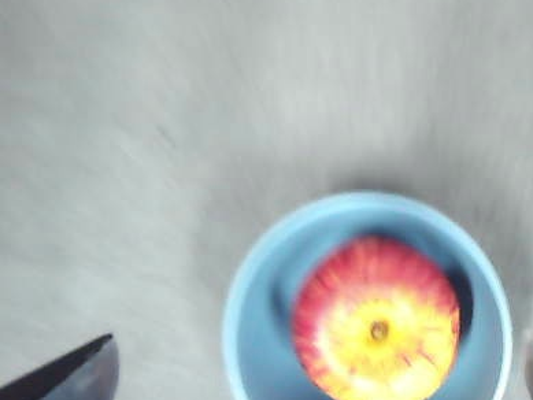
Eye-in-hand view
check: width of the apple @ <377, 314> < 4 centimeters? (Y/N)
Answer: N
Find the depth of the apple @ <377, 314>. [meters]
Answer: 0.273
